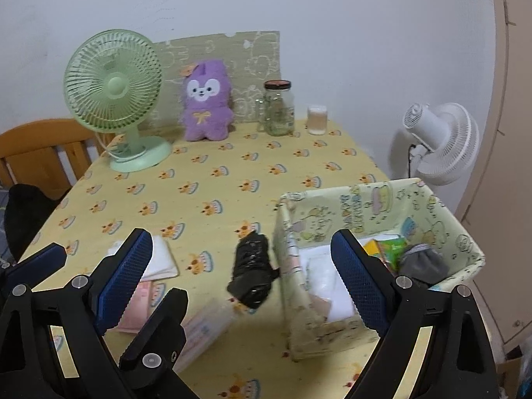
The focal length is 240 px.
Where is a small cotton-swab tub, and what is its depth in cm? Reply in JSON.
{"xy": [317, 120], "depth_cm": 61.5}
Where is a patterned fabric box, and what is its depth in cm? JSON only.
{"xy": [434, 207], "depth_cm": 21.4}
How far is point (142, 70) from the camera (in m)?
0.426
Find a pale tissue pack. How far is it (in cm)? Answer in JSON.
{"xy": [204, 326], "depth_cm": 20.1}
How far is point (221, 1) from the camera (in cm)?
55.6
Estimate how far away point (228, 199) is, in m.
0.419
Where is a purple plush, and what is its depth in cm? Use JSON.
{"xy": [206, 101], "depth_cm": 60.2}
